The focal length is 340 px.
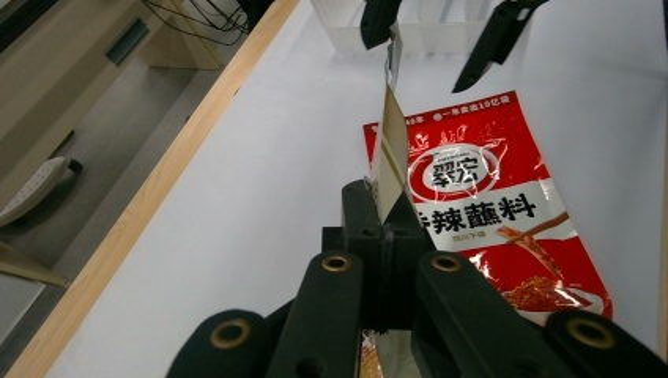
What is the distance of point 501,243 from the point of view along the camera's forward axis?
270 millimetres

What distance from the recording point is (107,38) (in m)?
1.256

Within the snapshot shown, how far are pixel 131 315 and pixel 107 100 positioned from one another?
6.382 ft

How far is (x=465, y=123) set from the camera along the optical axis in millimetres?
347

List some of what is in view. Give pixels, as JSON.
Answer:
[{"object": "packet", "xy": [389, 158]}]

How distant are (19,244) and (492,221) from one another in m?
1.952

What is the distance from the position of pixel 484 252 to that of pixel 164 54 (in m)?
1.940

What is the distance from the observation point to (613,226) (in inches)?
10.37

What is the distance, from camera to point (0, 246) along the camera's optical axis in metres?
1.400

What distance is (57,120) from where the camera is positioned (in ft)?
3.878

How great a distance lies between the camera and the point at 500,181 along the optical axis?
1.011ft

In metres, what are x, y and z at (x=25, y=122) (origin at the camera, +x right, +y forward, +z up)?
(-1.007, 1.108, 0.219)

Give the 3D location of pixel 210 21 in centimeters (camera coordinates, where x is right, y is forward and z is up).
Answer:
(-62.4, 170.8, 84.4)

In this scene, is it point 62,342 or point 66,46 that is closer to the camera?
point 62,342

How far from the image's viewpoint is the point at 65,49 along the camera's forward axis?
45.27 inches

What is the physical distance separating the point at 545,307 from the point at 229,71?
55.7 cm

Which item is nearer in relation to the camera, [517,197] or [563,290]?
[563,290]

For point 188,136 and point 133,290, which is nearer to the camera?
point 133,290
